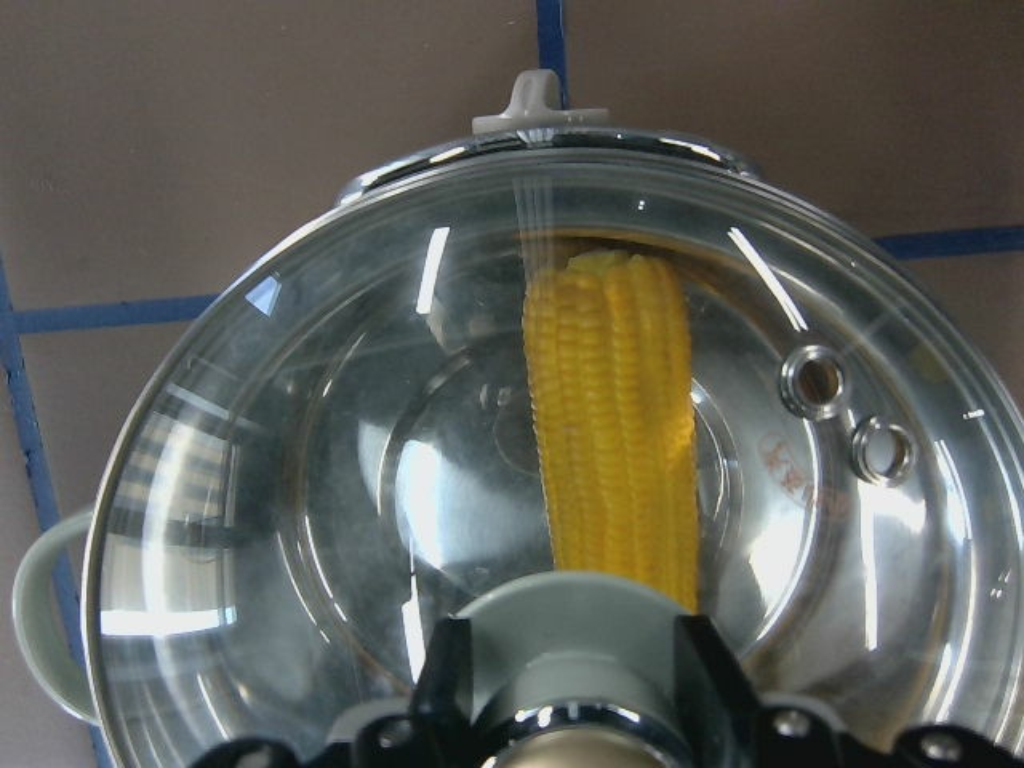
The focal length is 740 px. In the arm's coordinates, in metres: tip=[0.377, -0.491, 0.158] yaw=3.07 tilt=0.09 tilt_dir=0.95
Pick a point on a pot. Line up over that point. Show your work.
Pot: at (322, 480)
Spot straight below the gripper: (571, 657)
Gap right in the picture ≈ -0.086 m
Gap up in the picture ≈ 0.007 m
Picture right, in the arm's axes = (cos(yaw), sin(yaw)) = (cos(3.07), sin(3.07)) = (-0.997, 0.072)
Picture up, in the arm's axes = (-sin(yaw), cos(yaw)) = (-0.072, -0.997)
Move = gap right × picture right + gap up × picture up = -0.086 × (-0.997, 0.072) + 0.007 × (-0.072, -0.997) = (0.085, -0.013) m
Goal = tip + move = (0.377, -0.491) + (0.085, -0.013) = (0.462, -0.504) m
Distance to move = √(0.085² + (-0.013)²) = 0.086 m
Lined up before the move (within 0.02 m)? 0.086 ≥ 0.02, so no
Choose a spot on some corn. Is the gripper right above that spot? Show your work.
Corn: at (605, 328)
Spot straight below the gripper: (571, 657)
Gap right in the picture ≈ 0.010 m
Gap up in the picture ≈ 0.064 m
Picture right, in the arm's axes = (cos(yaw), sin(yaw)) = (cos(3.07), sin(3.07)) = (-0.997, 0.072)
Picture up, in the arm's axes = (-sin(yaw), cos(yaw)) = (-0.072, -0.997)
Move = gap right × picture right + gap up × picture up = 0.010 × (-0.997, 0.072) + 0.064 × (-0.072, -0.997) = (-0.015, -0.063) m
Goal = tip + move = (0.377, -0.491) + (-0.015, -0.063) = (0.362, -0.554) m
Distance to move = √((-0.015)² + (-0.063)²) = 0.065 m
Lined up (within 0.02 m)? 0.065 ≥ 0.02, so no
